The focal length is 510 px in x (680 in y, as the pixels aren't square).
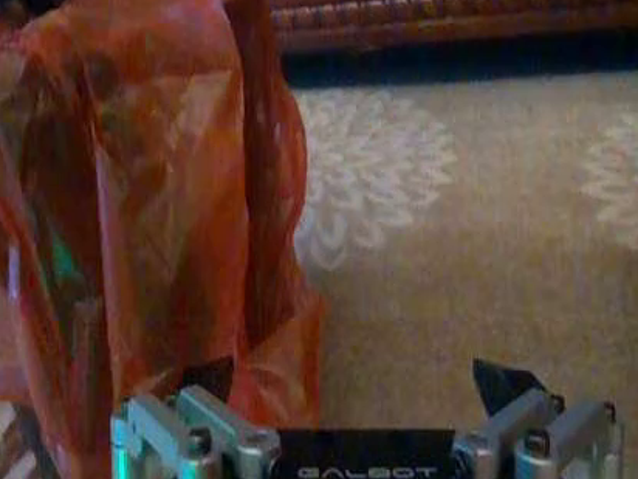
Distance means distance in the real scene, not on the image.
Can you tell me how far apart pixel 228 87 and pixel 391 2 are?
58.6 centimetres

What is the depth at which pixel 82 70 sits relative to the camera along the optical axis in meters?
0.23

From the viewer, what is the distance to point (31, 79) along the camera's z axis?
22.1cm

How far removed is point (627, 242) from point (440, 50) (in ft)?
1.88

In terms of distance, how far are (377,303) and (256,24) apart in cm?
26.7

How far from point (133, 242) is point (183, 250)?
25 millimetres

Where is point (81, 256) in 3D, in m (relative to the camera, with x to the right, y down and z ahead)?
(-0.118, 0.006, 0.250)

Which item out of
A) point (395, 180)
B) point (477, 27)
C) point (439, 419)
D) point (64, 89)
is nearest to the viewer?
point (64, 89)

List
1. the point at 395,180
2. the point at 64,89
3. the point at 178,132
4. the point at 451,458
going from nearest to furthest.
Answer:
1. the point at 451,458
2. the point at 64,89
3. the point at 178,132
4. the point at 395,180

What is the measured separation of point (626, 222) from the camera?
0.54m

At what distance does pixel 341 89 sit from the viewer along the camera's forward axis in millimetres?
926

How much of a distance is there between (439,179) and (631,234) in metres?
0.22

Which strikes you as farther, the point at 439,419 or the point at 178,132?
the point at 439,419

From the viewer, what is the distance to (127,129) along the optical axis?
0.791 feet

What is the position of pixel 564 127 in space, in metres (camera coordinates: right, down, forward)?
(0.347, -0.118, 0.702)

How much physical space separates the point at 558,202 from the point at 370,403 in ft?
1.03

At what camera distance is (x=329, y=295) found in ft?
1.73

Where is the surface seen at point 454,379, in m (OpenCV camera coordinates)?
(0.114, 0.088, 0.427)

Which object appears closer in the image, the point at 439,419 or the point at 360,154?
the point at 439,419

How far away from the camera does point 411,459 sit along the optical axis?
141mm

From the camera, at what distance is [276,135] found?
332 millimetres

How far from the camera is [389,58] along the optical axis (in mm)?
1011

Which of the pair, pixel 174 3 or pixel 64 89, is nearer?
pixel 64 89
